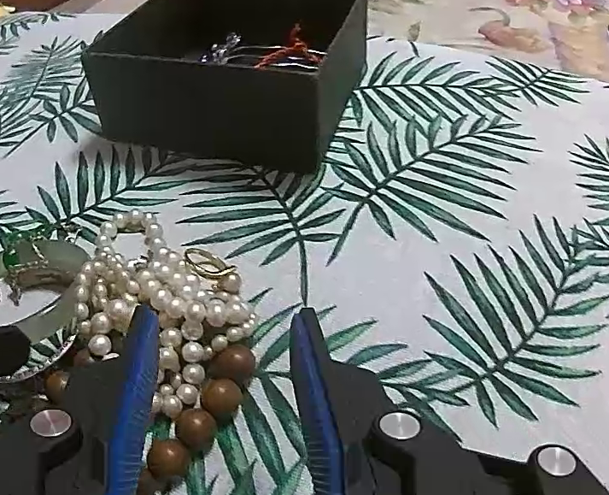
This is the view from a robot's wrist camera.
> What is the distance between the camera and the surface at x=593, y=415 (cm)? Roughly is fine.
17
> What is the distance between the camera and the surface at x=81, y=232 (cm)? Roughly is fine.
23
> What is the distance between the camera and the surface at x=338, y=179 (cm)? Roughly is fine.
26
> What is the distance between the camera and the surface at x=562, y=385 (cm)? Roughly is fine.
18
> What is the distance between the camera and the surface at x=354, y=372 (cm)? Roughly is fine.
10
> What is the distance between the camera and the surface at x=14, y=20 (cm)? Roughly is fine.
42
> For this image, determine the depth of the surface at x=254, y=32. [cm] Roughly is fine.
33
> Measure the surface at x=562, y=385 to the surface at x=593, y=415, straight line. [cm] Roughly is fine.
2
